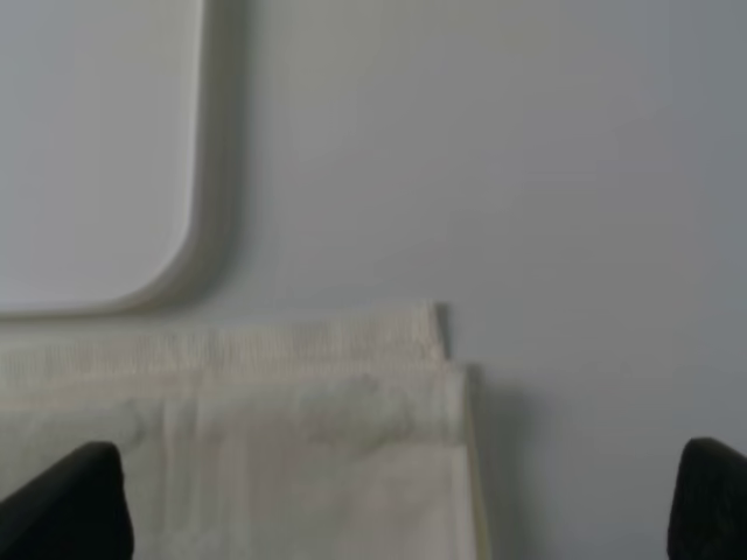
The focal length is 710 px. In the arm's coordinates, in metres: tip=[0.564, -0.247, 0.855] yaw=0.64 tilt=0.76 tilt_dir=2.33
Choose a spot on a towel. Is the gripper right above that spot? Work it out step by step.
Towel: pixel (309, 440)
Going straight down, the gripper lands at: (413, 505)
Offset right in the image ≈ -0.035 m
Offset up in the image ≈ 0.021 m
Image right, in the arm's axes = (cos(yaw), sin(yaw)) = (cos(0.64), sin(0.64)) = (0.802, 0.597)
Image up, in the arm's axes = (-sin(yaw), cos(yaw)) = (-0.597, 0.802)
Move = offset right × image right + offset up × image up = -0.035 × (0.802, 0.597) + 0.021 × (-0.597, 0.802) = (-0.041, -0.004) m
Goal = tip + move = (0.564, -0.247) + (-0.041, -0.004) = (0.523, -0.251) m
Length of the move = √((-0.041)² + (-0.004)²) = 0.041 m
Lined up (within 0.02 m)? 0.041 ≥ 0.02, so no
